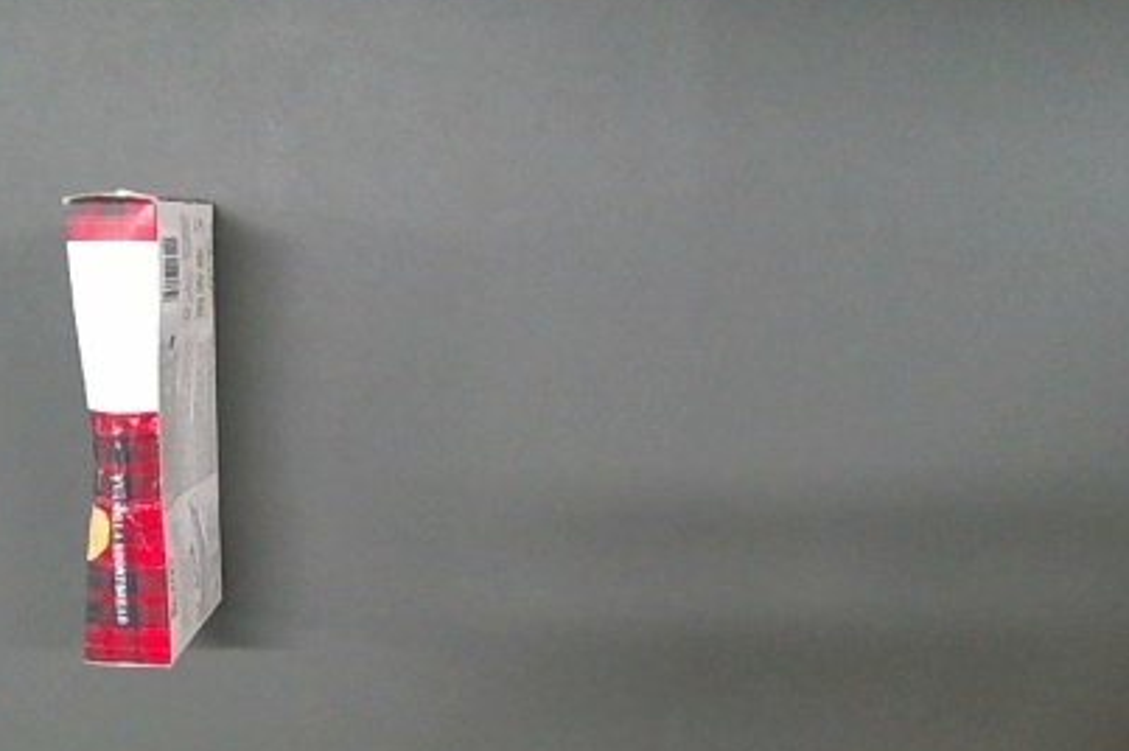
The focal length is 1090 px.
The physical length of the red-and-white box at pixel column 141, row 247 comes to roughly 0.202 meters.
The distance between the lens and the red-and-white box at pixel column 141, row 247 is 0.435 meters.
